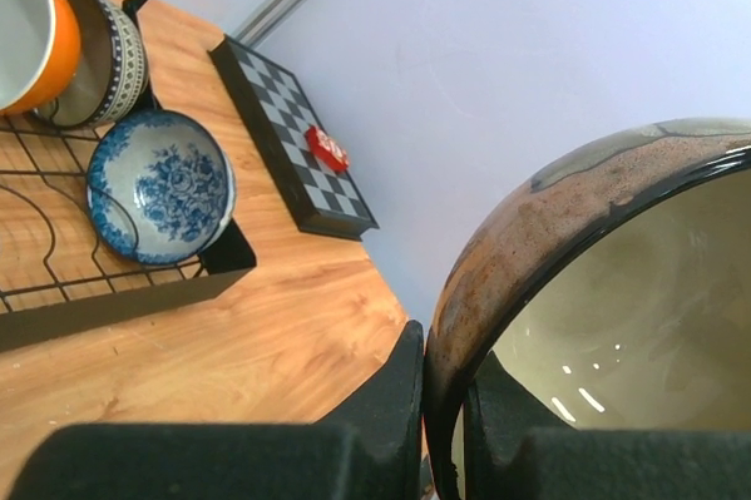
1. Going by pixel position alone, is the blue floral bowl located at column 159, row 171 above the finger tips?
yes
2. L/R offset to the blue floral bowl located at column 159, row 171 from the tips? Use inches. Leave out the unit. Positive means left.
9.6
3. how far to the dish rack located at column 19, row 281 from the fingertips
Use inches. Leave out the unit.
13.5
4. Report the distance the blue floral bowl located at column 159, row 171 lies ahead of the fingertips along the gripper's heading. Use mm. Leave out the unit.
263
